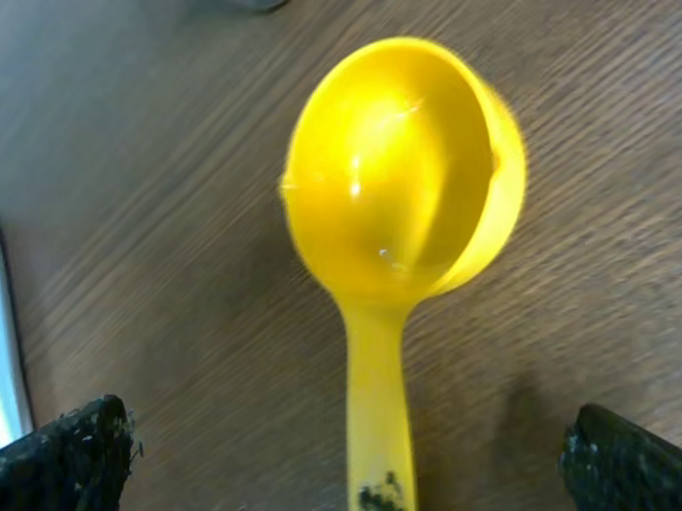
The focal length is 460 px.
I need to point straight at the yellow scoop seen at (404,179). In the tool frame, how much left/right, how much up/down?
1.4 centimeters right; 3.7 centimeters up.
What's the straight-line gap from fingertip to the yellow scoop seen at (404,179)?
Approximately 6.7 centimeters.
